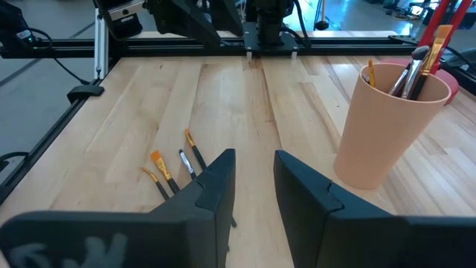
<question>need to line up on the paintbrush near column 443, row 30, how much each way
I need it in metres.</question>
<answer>0.188 m to the right, 0.069 m up</answer>
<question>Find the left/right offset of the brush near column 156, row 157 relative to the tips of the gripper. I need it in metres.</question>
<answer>0.117 m to the left</answer>
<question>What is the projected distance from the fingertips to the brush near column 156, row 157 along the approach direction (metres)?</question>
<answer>0.194 m</answer>
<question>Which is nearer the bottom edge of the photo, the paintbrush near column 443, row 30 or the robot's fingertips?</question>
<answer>the robot's fingertips</answer>
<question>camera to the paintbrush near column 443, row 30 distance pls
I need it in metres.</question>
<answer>0.230 m</answer>
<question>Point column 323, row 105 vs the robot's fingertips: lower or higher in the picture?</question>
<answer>higher</answer>
